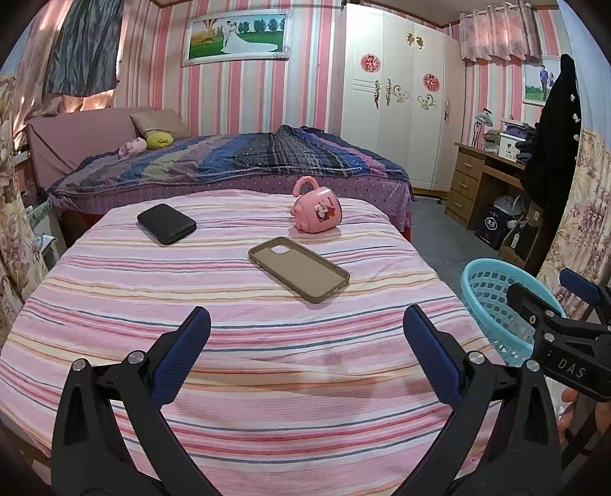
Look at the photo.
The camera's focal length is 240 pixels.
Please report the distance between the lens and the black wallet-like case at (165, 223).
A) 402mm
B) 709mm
A

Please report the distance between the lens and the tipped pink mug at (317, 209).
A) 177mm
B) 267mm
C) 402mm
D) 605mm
C

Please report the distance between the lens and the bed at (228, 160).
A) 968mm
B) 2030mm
A

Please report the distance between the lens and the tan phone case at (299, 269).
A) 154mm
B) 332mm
B

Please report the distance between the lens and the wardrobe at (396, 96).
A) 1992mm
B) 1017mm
A

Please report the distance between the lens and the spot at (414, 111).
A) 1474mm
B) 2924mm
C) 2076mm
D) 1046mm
C

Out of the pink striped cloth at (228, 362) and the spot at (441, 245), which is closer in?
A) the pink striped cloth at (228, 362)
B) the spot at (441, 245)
A

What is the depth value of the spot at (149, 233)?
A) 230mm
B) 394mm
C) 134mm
B

